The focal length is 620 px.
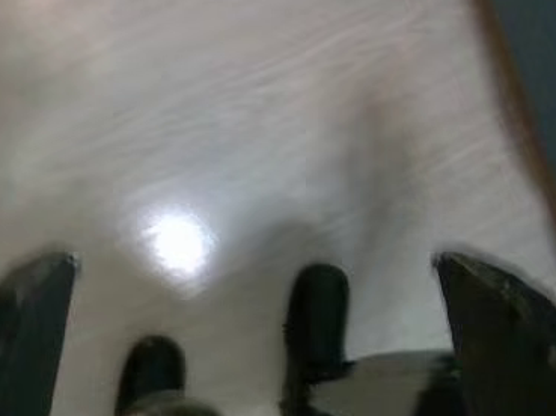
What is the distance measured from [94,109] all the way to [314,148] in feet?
0.79

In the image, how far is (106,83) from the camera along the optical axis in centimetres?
61.8

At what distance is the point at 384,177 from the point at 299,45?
174mm

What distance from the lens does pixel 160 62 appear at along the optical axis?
0.63m

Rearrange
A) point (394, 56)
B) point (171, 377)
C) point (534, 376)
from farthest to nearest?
point (394, 56) → point (171, 377) → point (534, 376)

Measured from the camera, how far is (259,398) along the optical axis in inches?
25.72

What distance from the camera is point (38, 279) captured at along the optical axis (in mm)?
91

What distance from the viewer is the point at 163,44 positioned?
63.5cm

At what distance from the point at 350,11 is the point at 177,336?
1.333ft

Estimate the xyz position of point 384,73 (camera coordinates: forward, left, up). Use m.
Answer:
(0.700, -0.120, 0.153)

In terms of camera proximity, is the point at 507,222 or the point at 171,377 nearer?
the point at 171,377

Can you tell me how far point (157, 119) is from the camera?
0.63 meters

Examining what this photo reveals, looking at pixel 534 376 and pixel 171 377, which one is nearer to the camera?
pixel 534 376

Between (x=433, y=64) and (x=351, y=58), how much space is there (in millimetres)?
99

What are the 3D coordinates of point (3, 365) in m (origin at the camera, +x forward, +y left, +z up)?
(0.073, 0.034, -0.019)

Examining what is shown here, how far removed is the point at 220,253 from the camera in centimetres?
64.5

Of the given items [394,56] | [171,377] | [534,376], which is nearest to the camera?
[534,376]

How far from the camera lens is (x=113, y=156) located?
617 millimetres

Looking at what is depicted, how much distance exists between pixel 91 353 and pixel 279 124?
31.0 cm

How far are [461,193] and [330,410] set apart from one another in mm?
310

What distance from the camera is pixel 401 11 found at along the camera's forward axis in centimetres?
70.9

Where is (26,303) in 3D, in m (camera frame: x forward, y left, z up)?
(0.083, 0.035, -0.014)

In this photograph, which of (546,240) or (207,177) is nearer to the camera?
(207,177)
